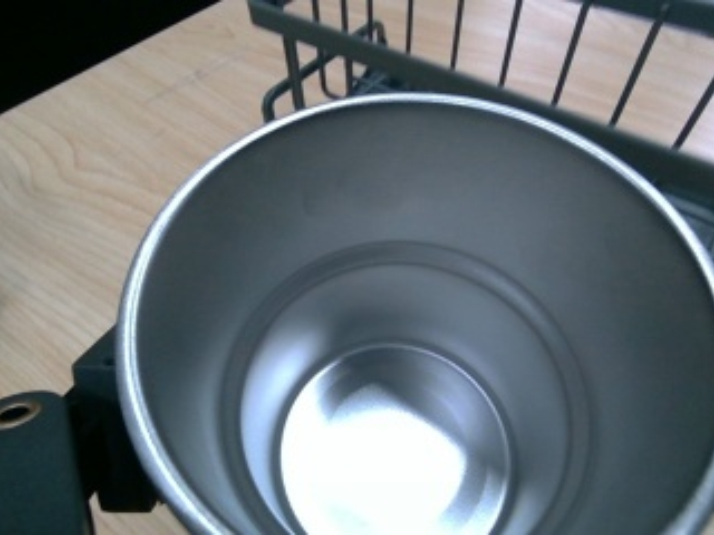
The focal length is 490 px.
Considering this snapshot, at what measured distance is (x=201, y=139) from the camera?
29.7cm

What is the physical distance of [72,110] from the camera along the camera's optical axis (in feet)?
1.057

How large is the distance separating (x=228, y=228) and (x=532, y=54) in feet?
1.100

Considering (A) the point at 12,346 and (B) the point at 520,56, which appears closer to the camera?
(A) the point at 12,346

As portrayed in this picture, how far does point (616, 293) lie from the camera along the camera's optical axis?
77mm

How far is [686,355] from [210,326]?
2.78 inches

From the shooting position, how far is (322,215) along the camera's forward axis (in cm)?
9.2

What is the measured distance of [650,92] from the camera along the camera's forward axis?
30.8cm

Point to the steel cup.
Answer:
(431,324)

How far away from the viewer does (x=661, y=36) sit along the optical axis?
13.80 inches

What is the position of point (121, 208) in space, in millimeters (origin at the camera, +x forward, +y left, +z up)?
(263, 128, 32)

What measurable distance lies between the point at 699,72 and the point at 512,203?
0.330 m

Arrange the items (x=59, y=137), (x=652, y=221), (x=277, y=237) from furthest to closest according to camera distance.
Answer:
(x=59, y=137) → (x=277, y=237) → (x=652, y=221)

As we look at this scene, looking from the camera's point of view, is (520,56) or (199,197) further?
(520,56)

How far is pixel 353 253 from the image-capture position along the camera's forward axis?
0.101 m

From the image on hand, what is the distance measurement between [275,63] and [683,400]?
1.133 ft

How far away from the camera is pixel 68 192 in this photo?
0.273 m

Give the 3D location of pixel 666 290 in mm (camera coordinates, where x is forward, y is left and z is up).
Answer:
(68, -44, -3)
